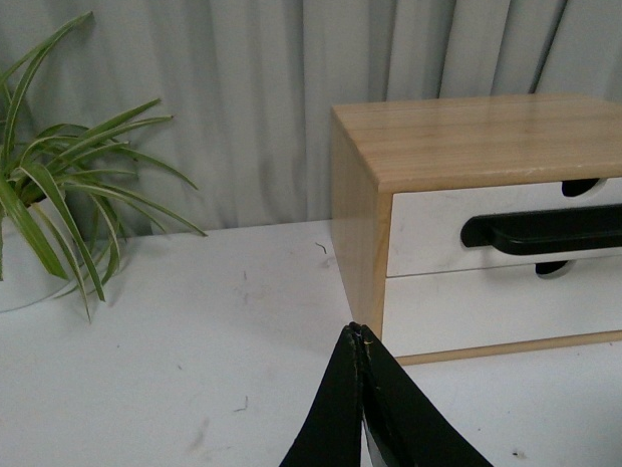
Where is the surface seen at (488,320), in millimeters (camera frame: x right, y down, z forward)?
(169, 83, 380)

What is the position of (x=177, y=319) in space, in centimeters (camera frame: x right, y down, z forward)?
(-15.9, 10.2, 47.2)

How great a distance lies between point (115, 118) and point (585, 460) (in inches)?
24.18

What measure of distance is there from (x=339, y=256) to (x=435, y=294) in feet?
0.655

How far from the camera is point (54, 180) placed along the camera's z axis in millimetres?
470

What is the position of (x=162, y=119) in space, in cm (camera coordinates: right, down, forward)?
(-19.9, -15.3, 53.6)

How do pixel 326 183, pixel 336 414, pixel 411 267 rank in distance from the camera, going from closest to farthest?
1. pixel 336 414
2. pixel 411 267
3. pixel 326 183

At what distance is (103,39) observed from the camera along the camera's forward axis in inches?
19.16

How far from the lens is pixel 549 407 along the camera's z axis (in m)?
0.355

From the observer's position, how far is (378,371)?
0.079m

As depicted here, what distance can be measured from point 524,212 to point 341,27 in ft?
1.092

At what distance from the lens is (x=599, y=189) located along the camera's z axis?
0.319 meters

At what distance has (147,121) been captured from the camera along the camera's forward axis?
0.531m

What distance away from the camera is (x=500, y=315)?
0.378 meters

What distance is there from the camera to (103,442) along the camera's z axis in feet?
1.111

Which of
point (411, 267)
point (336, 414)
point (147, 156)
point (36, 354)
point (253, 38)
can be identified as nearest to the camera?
point (336, 414)

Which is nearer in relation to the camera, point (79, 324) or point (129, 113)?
point (79, 324)

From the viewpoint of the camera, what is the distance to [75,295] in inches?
20.31

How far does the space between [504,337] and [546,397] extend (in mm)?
61

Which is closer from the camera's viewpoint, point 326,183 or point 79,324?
point 79,324

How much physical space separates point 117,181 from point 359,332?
1.881 ft

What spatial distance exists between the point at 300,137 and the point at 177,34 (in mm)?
205

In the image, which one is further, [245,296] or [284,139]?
[284,139]
